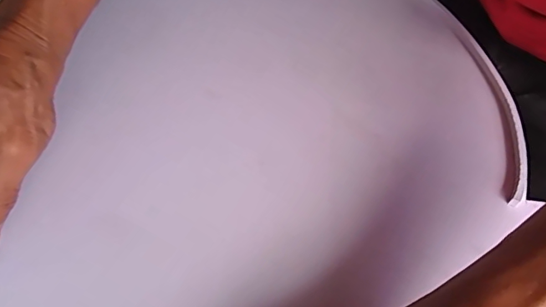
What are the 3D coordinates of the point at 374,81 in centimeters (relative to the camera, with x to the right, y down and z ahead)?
(9.7, -6.8, 40.5)

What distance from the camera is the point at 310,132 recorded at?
37.2cm

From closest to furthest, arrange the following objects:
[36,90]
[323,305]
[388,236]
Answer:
1. [36,90]
2. [323,305]
3. [388,236]

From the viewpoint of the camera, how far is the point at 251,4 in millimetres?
483

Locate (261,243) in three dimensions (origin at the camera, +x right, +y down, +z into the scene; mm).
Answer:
(-7, 66, 325)

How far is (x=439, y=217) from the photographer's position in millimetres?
326

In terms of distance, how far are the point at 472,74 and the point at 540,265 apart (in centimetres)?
25.6

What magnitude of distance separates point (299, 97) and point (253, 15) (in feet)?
0.429

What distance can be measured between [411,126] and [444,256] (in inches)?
5.03

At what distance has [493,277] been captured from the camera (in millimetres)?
218

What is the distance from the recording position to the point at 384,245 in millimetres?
310

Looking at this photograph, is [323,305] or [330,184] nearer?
[323,305]

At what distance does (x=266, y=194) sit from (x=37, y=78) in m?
0.174

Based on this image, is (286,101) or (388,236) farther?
(286,101)

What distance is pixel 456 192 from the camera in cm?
34.4

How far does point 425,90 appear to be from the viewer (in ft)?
1.331

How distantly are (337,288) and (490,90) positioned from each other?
247 millimetres

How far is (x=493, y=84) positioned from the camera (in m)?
0.404

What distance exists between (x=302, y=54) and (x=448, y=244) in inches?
9.02

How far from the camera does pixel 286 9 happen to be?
475mm

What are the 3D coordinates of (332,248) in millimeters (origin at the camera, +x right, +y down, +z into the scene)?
(44, 68, 313)

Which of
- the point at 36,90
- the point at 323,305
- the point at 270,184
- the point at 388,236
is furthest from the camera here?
the point at 270,184
